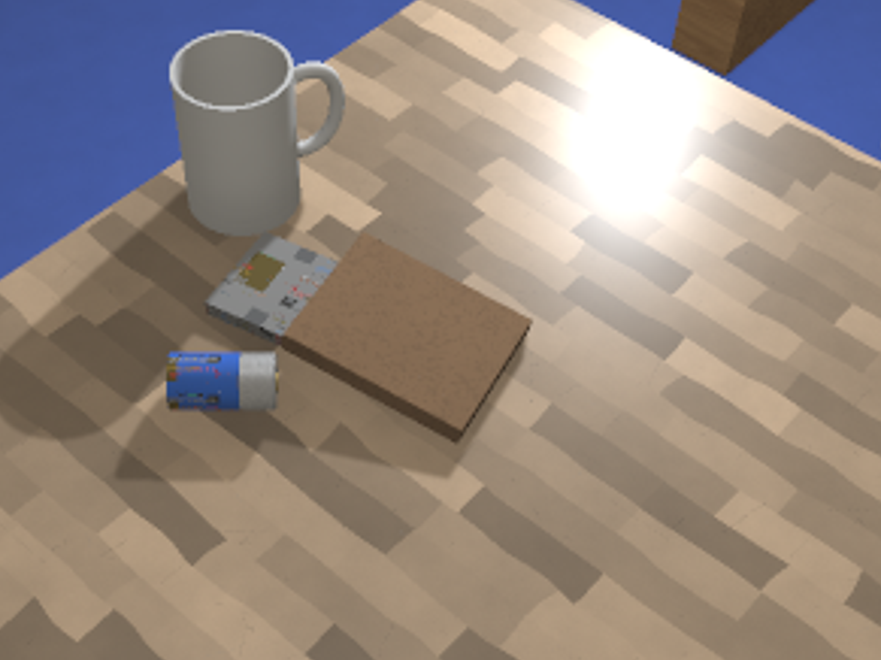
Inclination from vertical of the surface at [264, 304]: 90 degrees
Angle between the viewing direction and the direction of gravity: 40 degrees
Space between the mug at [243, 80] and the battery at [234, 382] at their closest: 12 cm
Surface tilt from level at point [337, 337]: 8 degrees
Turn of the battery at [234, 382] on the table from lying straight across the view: 1 degree
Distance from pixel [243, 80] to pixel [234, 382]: 22 cm
